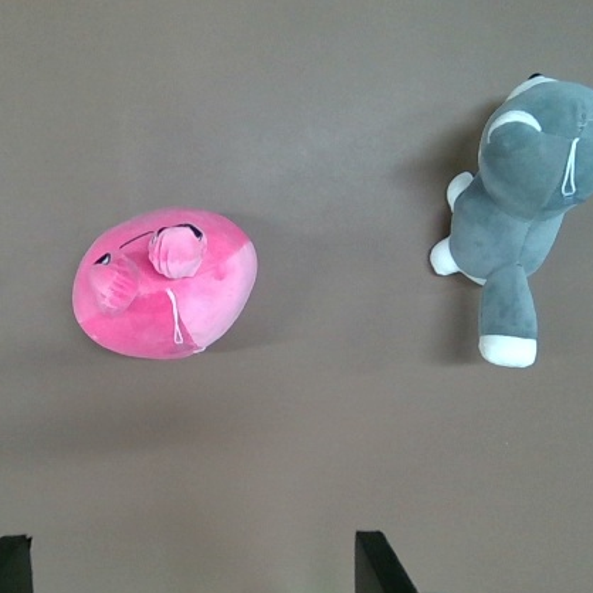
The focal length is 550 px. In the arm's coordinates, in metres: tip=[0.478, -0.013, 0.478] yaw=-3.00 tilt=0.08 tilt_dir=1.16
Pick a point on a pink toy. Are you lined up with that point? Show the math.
Pink toy: pixel (165, 280)
Where the gripper would land: (231, 329)
Offset right in the image ≈ -0.056 m
Offset up in the image ≈ 0.055 m
Image right, in the arm's axes = (cos(yaw), sin(yaw)) = (cos(-3.00), sin(-3.00)) = (-0.990, -0.141)
Image up, in the arm's axes = (-sin(yaw), cos(yaw)) = (0.141, -0.990)
Move = offset right × image right + offset up × image up = -0.056 × (-0.990, -0.141) + 0.055 × (0.141, -0.990) = (0.063, -0.047) m
Target = tip + move = (0.478, -0.013) + (0.063, -0.047) = (0.541, -0.060) m
Distance to move = √(0.063² + (-0.047)²) = 0.079 m
Lined up (within 0.02 m)? 0.079 ≥ 0.02, so no
